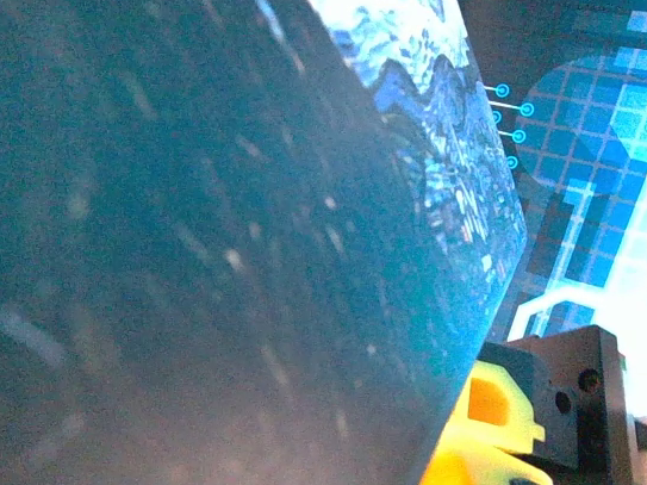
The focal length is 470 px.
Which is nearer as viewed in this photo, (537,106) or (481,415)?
(481,415)

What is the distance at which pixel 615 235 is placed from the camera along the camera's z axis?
61.5cm

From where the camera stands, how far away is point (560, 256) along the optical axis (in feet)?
2.113

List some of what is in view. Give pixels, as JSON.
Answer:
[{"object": "box", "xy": [188, 302]}]

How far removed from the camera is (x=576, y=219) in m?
0.631

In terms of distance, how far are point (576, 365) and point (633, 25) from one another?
634 mm

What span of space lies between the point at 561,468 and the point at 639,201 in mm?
610

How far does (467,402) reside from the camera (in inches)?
4.45

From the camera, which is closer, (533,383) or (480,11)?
(533,383)

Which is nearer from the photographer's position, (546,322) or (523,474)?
(523,474)

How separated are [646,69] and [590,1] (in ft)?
0.373

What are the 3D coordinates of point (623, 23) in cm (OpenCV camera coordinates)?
(38.3, -27.9, 58.4)

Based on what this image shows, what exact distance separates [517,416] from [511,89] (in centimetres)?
62.9

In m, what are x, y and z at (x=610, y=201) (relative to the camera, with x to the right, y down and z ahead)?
(0.386, -0.054, 0.613)

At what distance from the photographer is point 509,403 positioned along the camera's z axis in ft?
0.365

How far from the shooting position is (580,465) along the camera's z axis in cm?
11.6

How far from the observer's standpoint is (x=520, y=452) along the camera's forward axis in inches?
4.23

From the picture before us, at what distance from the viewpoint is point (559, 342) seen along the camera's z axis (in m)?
0.138
